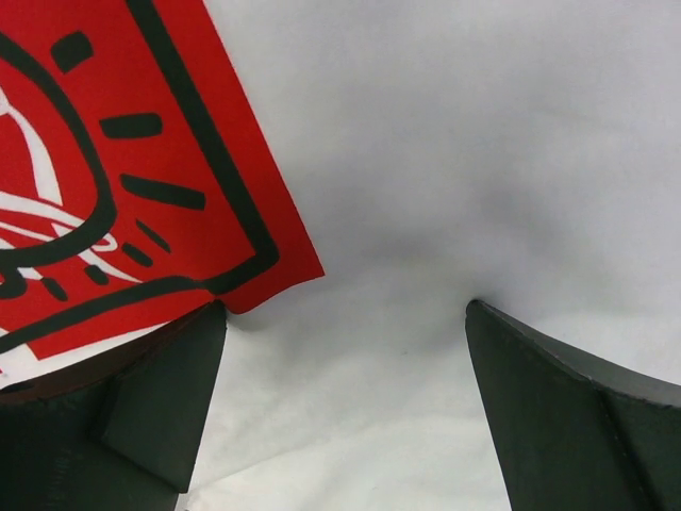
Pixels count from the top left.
> How far are the surface at (187, 164) and the white cloth at (458, 138) from each other? No need to be exact.
3 inches
> I'm trying to tell which is farther from the camera, the surface at (132, 299) or the surface at (264, 146).
the surface at (132, 299)
> Less than 7 inches from the camera: is that where the white cloth at (458, 138) is? Answer yes or no.
yes
